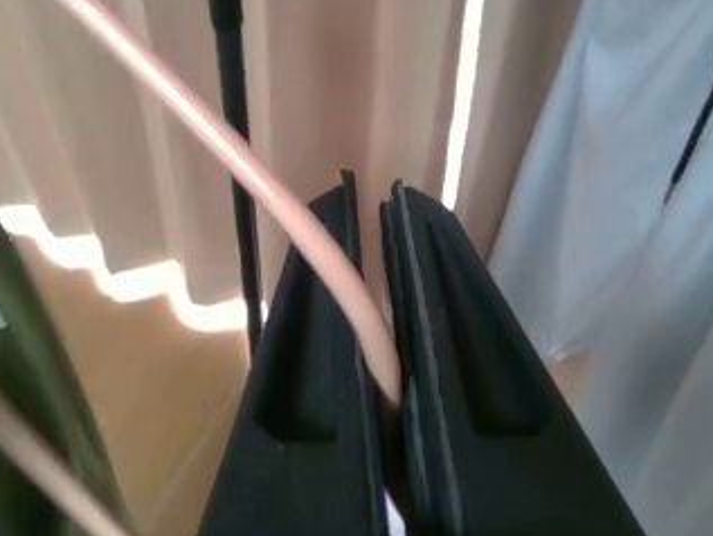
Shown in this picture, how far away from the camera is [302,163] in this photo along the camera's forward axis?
0.910 metres

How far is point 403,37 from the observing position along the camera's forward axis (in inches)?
27.04

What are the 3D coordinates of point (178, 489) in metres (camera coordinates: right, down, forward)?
(-0.267, 0.331, 1.094)

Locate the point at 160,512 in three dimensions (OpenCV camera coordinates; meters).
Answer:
(-0.290, 0.360, 1.078)

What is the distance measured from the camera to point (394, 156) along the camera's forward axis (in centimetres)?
81.1

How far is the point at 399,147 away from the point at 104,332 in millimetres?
708

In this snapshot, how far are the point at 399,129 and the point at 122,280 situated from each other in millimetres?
706

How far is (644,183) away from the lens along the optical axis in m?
0.526

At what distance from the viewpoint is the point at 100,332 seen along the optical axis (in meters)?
1.254

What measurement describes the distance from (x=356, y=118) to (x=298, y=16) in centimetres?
12.6

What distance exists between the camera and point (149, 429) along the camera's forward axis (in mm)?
1154

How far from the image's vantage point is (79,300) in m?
1.291

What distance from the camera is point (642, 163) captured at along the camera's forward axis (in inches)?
20.64

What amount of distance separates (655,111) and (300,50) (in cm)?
39.6

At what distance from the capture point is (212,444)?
3.753ft

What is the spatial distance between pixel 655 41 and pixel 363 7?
29.0 centimetres

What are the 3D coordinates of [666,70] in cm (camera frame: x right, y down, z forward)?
(20.0, -12.8, 47.7)

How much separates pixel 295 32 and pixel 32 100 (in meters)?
0.448
